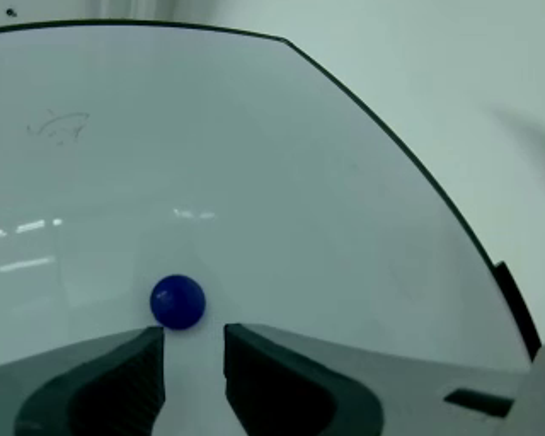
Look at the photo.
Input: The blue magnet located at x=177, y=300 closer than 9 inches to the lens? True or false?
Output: True.
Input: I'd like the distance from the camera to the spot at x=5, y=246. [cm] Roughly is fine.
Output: 9 centimeters.
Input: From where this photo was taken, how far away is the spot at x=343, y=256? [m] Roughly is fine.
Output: 0.21 meters.
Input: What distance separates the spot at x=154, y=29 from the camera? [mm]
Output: 312 millimeters.
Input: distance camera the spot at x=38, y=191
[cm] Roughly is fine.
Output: 11 centimeters.
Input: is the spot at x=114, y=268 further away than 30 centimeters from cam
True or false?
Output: False.
